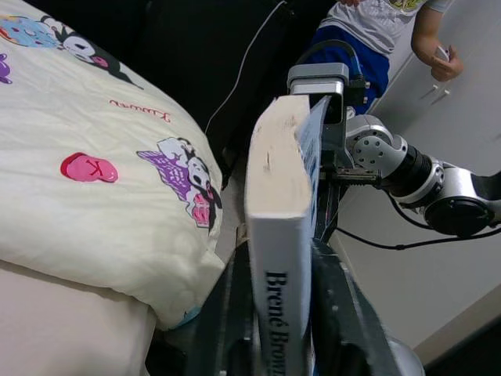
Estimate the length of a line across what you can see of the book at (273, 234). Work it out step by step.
Physical size ≈ 1.3 cm
Endpoints: (248, 233), (311, 237)
Size in the image = √((311 − 248)² + (237 − 233)²) = 63 px
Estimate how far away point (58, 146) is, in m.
0.44
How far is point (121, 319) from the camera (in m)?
0.36
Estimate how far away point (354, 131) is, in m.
0.32
